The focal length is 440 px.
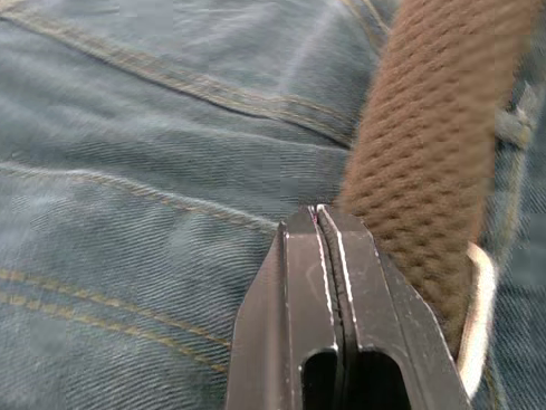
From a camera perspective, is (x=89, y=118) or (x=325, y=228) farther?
(x=89, y=118)

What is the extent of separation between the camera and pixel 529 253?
0.365 ft

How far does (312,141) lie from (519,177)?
6.4 cm

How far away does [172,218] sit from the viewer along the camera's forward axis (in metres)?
0.12

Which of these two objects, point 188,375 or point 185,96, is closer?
point 188,375

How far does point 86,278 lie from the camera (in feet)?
0.36

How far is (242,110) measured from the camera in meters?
0.16

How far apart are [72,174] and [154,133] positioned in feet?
0.10

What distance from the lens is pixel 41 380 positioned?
9.5 centimetres

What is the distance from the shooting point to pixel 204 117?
15.8 centimetres

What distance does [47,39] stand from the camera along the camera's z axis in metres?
0.20

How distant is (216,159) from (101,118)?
0.163 feet

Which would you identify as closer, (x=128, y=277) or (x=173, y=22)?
(x=128, y=277)

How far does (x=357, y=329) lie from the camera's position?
2.33 inches

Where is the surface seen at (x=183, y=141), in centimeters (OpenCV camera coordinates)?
(-3.0, -2.1, 14.6)

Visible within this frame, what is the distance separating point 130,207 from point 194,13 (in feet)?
0.47

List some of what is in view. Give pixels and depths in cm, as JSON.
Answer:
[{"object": "woven strap", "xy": [431, 141], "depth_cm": 10.0}, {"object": "buckle", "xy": [478, 308], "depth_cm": 8.8}]

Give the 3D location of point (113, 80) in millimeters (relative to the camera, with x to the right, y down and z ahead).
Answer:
(-65, -51, 179)
